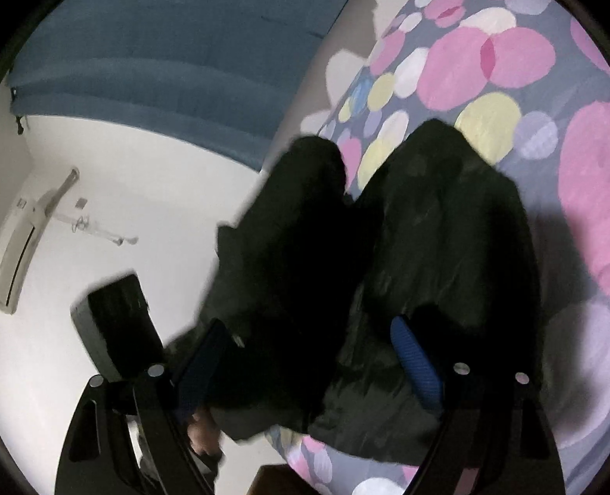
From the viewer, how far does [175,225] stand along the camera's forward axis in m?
1.296

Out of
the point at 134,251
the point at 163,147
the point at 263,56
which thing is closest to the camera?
the point at 263,56

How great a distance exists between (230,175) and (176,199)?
454 millimetres

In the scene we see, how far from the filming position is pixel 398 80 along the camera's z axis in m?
0.324

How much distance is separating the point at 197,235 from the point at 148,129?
0.726 m

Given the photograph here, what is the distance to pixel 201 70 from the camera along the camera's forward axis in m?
0.559

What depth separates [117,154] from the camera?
3.221 ft

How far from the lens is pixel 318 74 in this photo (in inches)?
25.88

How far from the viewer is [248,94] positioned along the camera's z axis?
0.654m

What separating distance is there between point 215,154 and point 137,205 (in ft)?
2.234

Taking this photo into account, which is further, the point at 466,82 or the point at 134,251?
the point at 134,251

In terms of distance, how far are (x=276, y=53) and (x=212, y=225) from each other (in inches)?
43.23

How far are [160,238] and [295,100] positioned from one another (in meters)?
1.054

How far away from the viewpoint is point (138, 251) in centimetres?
112.8

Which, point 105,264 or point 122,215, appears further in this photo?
point 122,215

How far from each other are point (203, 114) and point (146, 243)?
2.781 ft

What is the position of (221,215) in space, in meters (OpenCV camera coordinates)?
(-0.510, -0.199, 1.392)

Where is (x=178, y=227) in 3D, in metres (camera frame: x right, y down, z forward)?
(-0.772, -0.130, 1.304)

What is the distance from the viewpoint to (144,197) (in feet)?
4.102

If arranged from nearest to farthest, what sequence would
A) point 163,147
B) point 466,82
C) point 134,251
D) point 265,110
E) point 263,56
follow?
point 466,82 < point 263,56 < point 265,110 < point 163,147 < point 134,251

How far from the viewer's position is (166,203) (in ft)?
4.314

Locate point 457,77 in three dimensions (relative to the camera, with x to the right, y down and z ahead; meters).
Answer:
(0.183, -0.211, 0.190)

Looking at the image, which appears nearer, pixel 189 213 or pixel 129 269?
pixel 129 269
